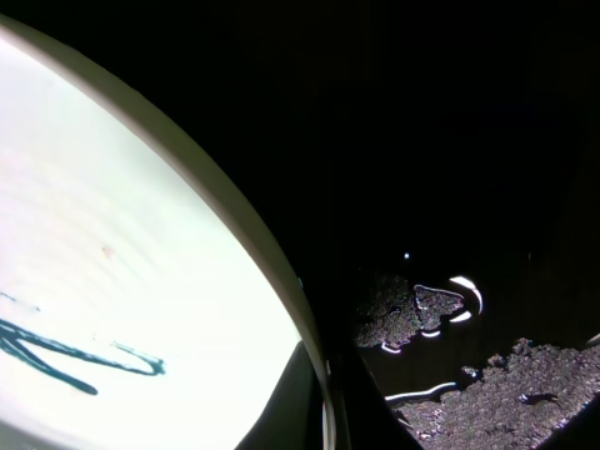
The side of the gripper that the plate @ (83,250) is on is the left.
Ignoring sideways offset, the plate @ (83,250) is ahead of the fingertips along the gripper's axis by 0.023 meters.
